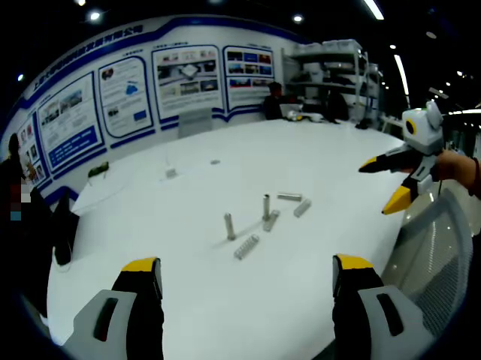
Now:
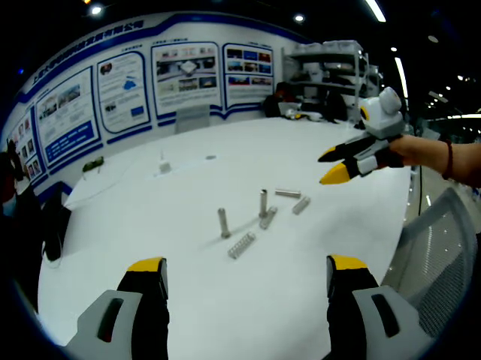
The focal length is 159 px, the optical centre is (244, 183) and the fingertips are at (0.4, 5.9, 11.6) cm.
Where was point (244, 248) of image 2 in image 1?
[249, 249]
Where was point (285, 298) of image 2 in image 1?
[289, 296]
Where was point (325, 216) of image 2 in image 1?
[326, 217]
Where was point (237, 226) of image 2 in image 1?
[242, 229]
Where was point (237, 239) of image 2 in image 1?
[242, 241]
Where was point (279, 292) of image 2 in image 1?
[283, 290]
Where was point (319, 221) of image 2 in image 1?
[319, 223]
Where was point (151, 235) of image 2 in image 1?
[158, 238]
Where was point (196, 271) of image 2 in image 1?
[203, 272]
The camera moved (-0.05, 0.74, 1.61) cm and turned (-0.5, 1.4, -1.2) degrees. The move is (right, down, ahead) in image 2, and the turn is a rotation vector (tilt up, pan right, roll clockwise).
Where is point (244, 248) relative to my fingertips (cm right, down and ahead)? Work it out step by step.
Match in image 1: (249, 249)
Lens distortion: small
Corrected for the turn = (249, 249) rotated by (0.5, -1.4, 1.2) degrees = (244, 247)
Disparity in y = 247 - 248 = -1 px, too small to triangulate
Estimated depth ≈ 24.2 cm
Right of the camera ≈ 0.0 cm
Down from the camera ≈ 10.4 cm
Offset = (right, down, depth) - fingertips = (0.0, 10.4, 24.2) - (0.4, 5.9, 11.6) = (-0.4, 4.5, 12.6) cm
Between the fingers? no
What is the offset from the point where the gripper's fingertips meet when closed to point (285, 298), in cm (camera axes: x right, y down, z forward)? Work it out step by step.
Match in image 1: (289, 296)
Lens distortion: too large to triangulate
Estimated depth ≈ 16.4 cm
Right of the camera ≈ 5.5 cm
Down from the camera ≈ 15.0 cm
Offset = (right, down, depth) - fingertips = (5.5, 15.0, 16.4) - (0.4, 5.9, 11.6) = (5.1, 9.1, 4.8) cm
Between the fingers? no
